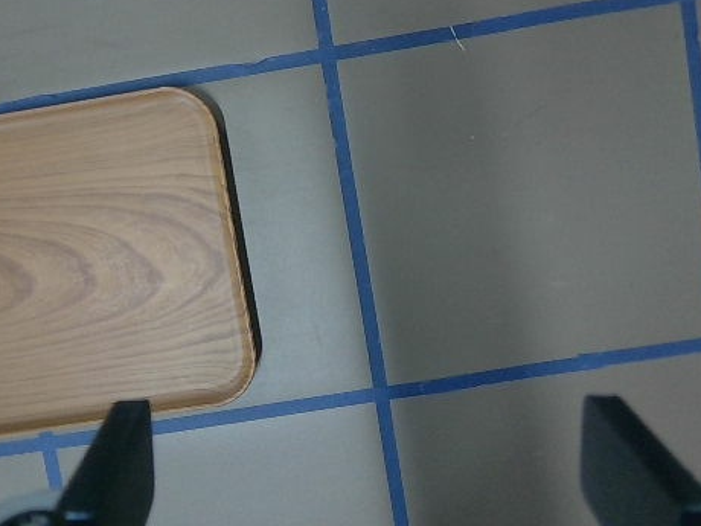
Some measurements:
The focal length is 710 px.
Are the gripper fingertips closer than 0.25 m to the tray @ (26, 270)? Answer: No
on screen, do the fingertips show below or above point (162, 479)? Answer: Above
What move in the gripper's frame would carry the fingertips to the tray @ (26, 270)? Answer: Left: 0.213 m, down: 0.057 m, forward: 0.332 m
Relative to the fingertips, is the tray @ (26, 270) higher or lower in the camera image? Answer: Higher
